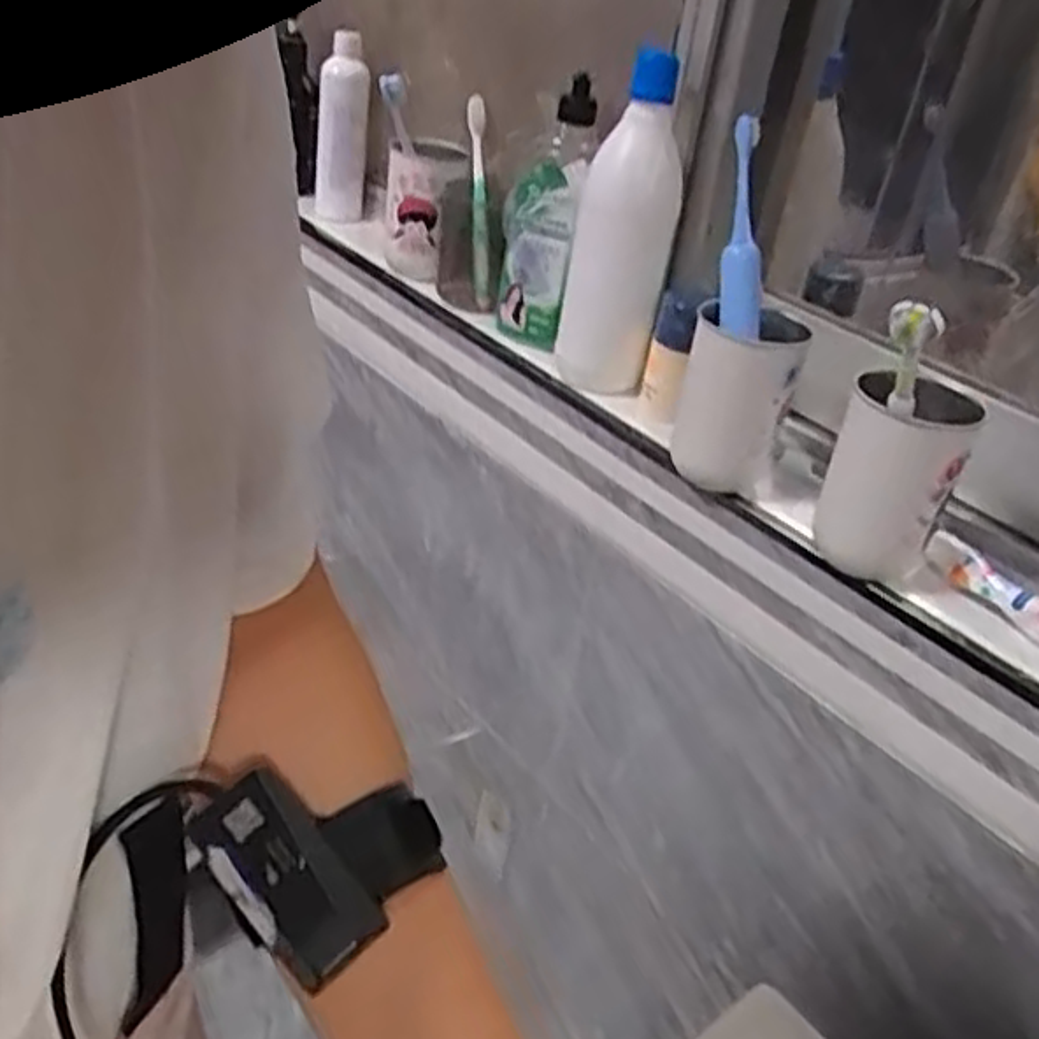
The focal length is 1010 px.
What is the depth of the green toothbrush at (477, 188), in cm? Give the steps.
Opposite edges: (475, 93), (482, 311)
True size across the line of sight ≈ 20.6 cm
Size in pixels = √((482 - 475)² + (311 - 93)²) = 218 px
Distance = focal length × true size / size in pixels = 1010 × 20.6 / 218 = 95.4 cm
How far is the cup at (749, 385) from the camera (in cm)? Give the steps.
Opposite edges: (765, 306), (723, 494)
True size across the line of sight ≈ 14.0 cm
Size in pixels = √((765 - 723)² + (494 - 306)²) = 193 px
Distance = focal length × true size / size in pixels = 1010 × 14.0 / 193 = 73.3 cm
